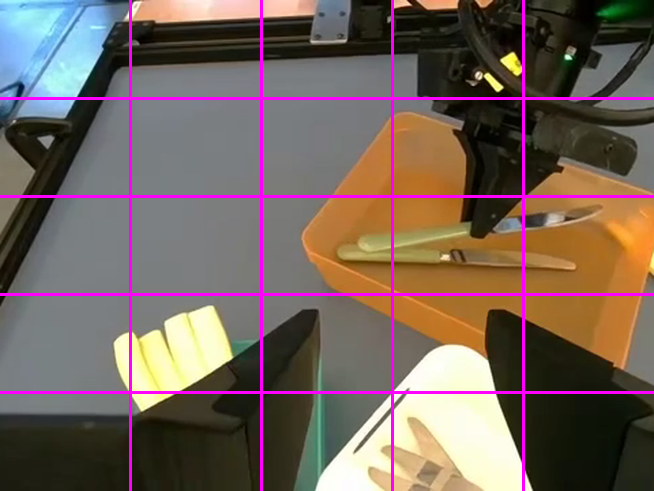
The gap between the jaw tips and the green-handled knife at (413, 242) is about 31 cm.
